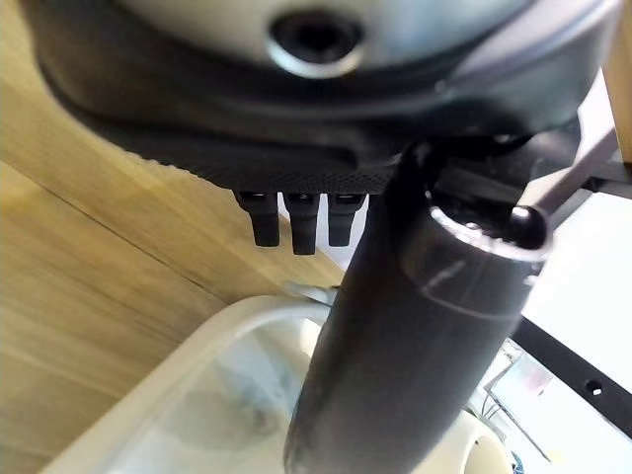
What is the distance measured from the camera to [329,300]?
232 mm

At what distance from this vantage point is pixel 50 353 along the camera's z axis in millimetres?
114

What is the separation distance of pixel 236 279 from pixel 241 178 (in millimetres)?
162

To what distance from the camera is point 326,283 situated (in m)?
0.244

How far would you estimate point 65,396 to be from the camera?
117 millimetres

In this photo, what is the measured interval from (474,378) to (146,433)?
17.0cm

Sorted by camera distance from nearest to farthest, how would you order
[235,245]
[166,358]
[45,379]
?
[45,379]
[166,358]
[235,245]

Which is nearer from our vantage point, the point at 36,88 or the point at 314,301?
the point at 36,88

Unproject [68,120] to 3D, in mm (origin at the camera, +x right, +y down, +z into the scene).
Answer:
(-128, -63, 146)

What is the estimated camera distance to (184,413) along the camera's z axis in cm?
17.0

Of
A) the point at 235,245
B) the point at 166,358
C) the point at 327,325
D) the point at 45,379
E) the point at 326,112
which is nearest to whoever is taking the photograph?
the point at 326,112

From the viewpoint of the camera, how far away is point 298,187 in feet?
0.232

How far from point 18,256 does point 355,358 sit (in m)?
0.158

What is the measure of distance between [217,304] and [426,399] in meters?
0.179

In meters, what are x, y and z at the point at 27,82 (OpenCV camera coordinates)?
(-0.139, -0.077, 0.134)

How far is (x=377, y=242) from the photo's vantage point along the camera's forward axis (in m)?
0.063

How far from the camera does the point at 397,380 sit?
6.6 centimetres

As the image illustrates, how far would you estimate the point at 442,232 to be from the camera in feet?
0.168

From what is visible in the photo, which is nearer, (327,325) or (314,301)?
(327,325)

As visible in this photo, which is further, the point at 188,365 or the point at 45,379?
the point at 188,365

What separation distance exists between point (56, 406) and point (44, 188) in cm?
10.8

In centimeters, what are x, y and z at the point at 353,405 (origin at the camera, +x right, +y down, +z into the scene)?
(0.6, 3.9, 7.5)
